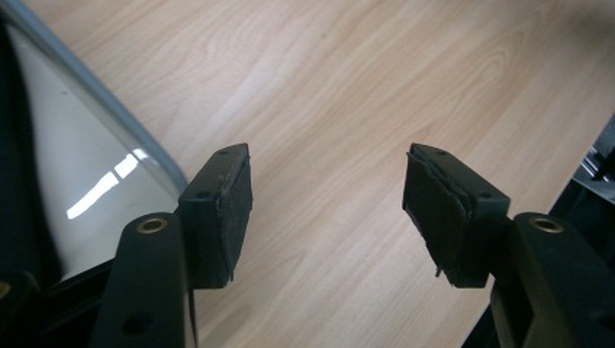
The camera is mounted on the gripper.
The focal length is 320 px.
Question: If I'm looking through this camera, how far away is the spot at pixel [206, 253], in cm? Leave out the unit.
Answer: 7.9

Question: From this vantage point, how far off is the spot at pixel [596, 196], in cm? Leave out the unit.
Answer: 29.7

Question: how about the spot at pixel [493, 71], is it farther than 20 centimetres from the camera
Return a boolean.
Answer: True

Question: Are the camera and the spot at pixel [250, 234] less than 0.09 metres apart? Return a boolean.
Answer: False

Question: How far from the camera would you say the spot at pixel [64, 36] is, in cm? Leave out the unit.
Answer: 21.2

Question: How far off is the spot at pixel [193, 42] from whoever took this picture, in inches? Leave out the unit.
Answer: 9.1

